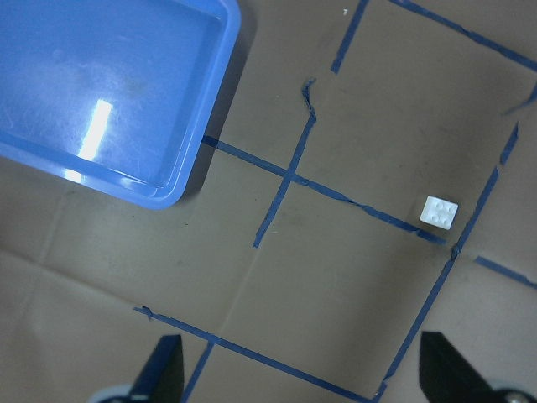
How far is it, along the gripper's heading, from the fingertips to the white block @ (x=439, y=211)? About 315 mm
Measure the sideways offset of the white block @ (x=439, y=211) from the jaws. 193 mm right
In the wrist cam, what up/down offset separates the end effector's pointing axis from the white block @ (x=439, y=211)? 16 mm up
